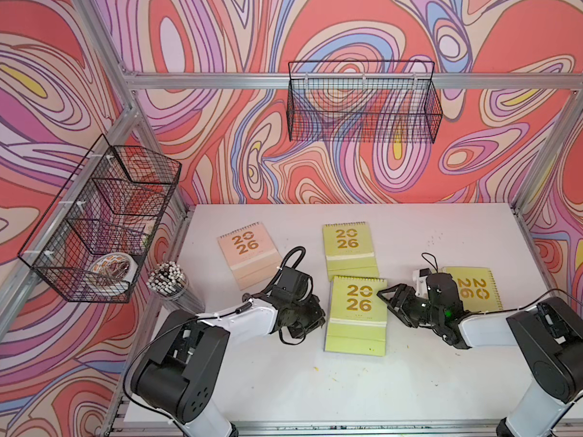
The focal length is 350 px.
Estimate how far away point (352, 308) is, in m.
0.93
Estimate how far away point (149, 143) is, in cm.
103.3
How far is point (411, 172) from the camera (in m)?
1.16
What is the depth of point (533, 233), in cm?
120.2
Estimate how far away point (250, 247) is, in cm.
109.7
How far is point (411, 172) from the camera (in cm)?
116.5
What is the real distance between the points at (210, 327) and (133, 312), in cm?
61.8
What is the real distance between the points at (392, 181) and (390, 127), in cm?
20.8
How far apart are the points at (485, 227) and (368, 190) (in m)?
0.41
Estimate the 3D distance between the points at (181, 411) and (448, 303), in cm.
54.6
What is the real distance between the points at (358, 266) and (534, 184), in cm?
65.8
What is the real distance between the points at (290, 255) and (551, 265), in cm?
82.8
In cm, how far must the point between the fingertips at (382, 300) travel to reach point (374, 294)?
2.7
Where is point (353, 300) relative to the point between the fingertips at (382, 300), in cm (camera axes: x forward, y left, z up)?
0.5, 7.6, -0.1
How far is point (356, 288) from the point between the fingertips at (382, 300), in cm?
7.7
